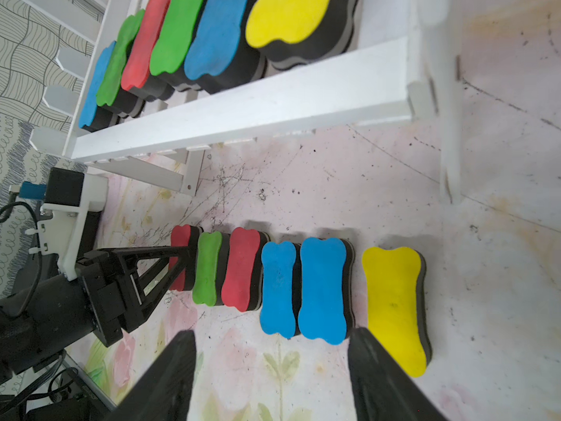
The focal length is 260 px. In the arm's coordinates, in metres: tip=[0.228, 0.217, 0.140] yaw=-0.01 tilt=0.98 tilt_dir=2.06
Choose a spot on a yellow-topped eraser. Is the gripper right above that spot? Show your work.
Yellow-topped eraser: pixel (394, 268)
Spot straight below the gripper: (373, 321)
Error right in the image: about 0.024 m
Error up in the image: about 0.031 m
Image right, in the arm's axes = (cos(yaw), sin(yaw)) = (cos(-0.01), sin(-0.01)) = (1.000, -0.010)
Image up, in the arm's axes = (-sin(yaw), cos(yaw)) = (0.010, 1.000)
Move = error right * image right + error up * image up = 0.024 * (1.000, -0.010) + 0.031 * (0.010, 1.000) = (0.024, 0.031) m
New position = tip + move = (0.228, 0.217) + (0.024, 0.031) = (0.252, 0.248) m
Distance to move = sqrt(0.024^2 + 0.031^2) = 0.039 m
Lined up (within 0.02 m)? 0.039 >= 0.02, so no
